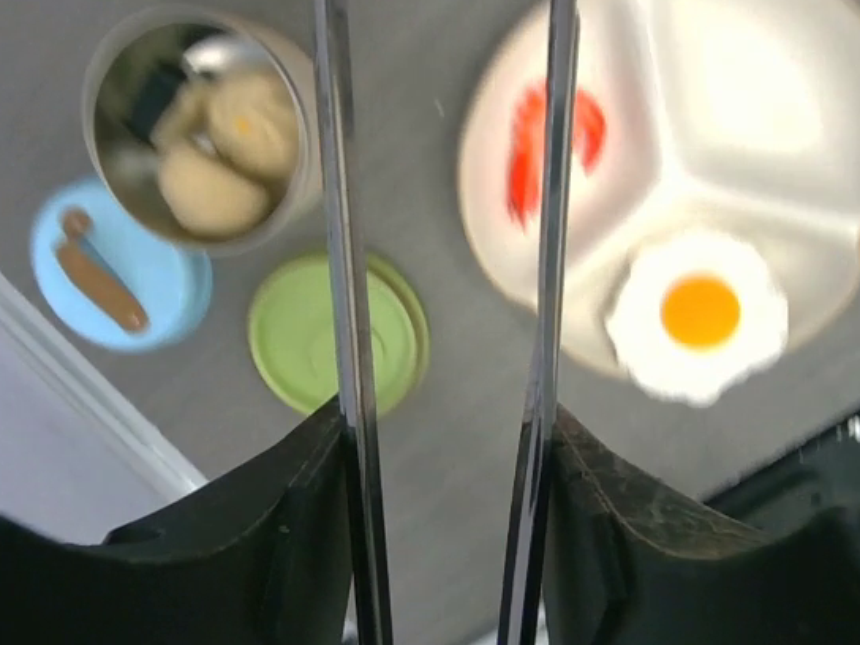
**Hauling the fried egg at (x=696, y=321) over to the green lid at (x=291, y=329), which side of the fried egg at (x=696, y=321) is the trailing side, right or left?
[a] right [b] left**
a

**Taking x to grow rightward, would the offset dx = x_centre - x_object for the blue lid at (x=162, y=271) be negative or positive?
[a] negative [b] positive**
b

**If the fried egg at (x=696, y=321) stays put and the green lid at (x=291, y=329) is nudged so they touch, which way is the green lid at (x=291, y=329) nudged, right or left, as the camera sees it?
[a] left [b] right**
b

